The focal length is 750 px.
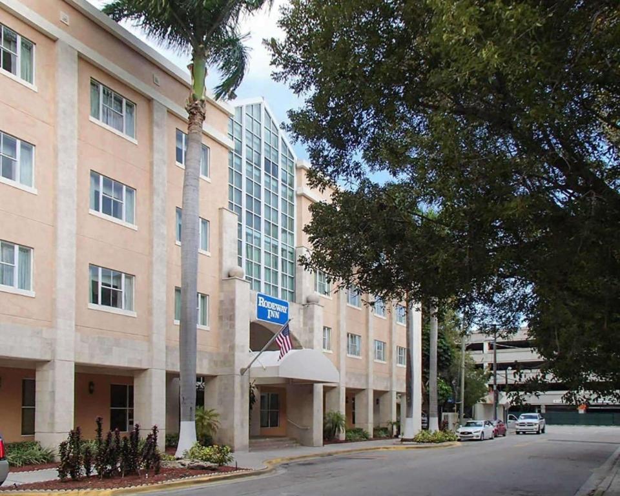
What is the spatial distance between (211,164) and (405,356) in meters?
27.2

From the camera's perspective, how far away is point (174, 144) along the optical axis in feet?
92.3

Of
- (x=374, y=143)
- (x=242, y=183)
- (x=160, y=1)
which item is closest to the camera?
(x=374, y=143)

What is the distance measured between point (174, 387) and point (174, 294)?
17.0 feet

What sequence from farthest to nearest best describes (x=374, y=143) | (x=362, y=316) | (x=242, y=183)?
(x=362, y=316) → (x=242, y=183) → (x=374, y=143)

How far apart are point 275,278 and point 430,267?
79.0 feet

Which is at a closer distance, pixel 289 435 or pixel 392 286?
pixel 392 286

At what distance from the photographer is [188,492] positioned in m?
16.1

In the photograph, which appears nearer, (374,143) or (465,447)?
(374,143)

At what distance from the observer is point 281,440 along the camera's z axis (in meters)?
34.9

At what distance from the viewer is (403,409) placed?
51219 mm

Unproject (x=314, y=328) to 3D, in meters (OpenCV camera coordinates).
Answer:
(0.24, 3.96, 37.00)

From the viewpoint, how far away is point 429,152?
1112cm

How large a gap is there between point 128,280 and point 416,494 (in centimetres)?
1296

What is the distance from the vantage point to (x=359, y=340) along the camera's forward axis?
44.6 meters

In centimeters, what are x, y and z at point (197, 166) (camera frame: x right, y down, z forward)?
(-365, -265, 2430)

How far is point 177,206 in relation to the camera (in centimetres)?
2800

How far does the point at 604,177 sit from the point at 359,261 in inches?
166

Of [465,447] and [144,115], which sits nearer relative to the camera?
[144,115]

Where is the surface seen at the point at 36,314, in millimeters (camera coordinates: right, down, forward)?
(-7671, 1875, 21047)

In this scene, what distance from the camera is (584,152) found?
10836 millimetres

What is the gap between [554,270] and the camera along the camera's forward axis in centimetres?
1095

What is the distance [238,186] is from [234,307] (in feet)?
19.7
